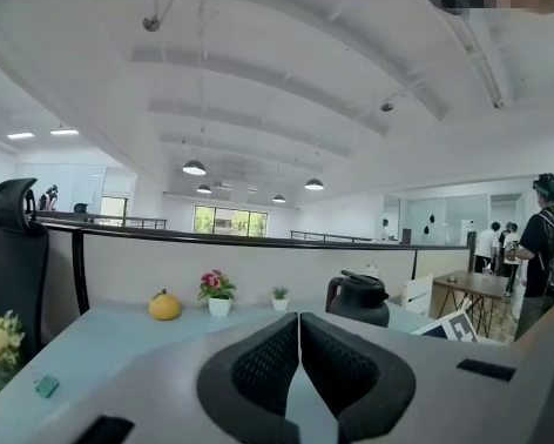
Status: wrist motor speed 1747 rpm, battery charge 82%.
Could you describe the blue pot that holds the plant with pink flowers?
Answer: The pot that holds the plant with pink flowers is white, not blue.
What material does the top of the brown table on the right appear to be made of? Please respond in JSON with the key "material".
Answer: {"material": "wood"}
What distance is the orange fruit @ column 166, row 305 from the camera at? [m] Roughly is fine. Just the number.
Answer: 0.47
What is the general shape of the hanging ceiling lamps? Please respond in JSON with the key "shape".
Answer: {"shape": "dome"}
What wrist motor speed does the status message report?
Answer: 1747 rpm
